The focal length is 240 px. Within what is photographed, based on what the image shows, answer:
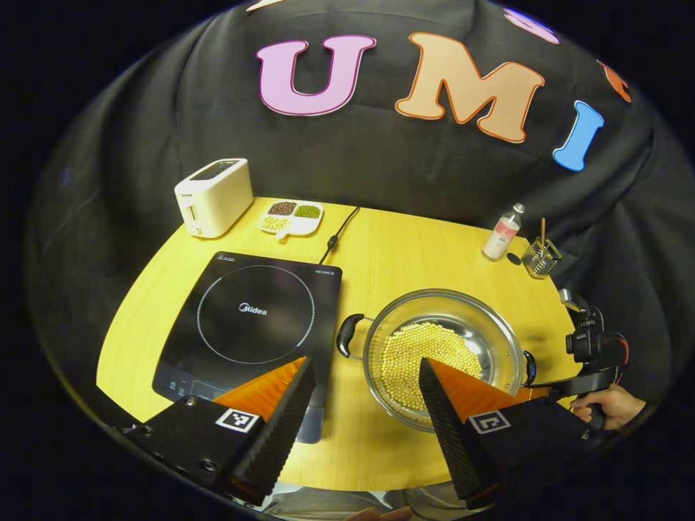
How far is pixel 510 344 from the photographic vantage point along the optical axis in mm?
283

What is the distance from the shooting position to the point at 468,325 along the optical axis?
0.348 metres

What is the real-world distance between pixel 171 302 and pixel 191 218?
0.725ft

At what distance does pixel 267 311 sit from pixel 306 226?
0.301m

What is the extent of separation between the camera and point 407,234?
1.924 feet

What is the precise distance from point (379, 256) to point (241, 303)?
31.5cm

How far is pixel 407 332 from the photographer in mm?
348

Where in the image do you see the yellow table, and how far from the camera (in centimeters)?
(404,253), 53.0 centimeters

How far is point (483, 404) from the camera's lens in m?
0.074

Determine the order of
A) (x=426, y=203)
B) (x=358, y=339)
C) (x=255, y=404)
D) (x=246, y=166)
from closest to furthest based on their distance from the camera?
(x=255, y=404) → (x=358, y=339) → (x=246, y=166) → (x=426, y=203)

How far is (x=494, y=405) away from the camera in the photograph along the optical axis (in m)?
0.071

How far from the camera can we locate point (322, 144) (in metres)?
0.516

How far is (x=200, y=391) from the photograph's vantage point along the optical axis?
20.7 cm

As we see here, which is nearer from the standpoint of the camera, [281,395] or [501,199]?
[281,395]

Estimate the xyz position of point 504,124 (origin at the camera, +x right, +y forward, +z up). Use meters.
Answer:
(0.377, 0.380, 0.394)

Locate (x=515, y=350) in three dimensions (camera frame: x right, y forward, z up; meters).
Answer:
(0.265, 0.272, -0.164)

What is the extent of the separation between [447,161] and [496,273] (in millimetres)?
357

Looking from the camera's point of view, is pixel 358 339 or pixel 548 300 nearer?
pixel 358 339

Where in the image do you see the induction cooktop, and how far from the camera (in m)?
[253,318], 0.311 m
